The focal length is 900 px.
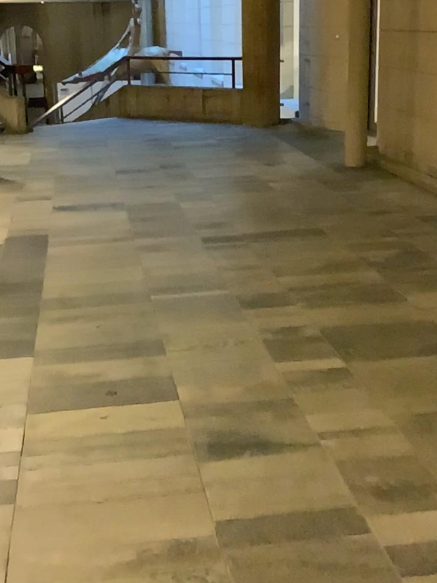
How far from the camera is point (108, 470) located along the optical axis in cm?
306

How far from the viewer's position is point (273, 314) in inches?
181

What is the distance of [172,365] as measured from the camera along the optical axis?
3.97 metres

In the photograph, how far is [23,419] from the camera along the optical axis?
11.3ft

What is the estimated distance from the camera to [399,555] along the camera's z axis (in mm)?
2567

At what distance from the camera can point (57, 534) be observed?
2696 millimetres

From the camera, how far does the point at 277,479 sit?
2990 mm

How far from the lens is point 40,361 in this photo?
13.3 ft

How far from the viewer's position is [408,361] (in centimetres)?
396
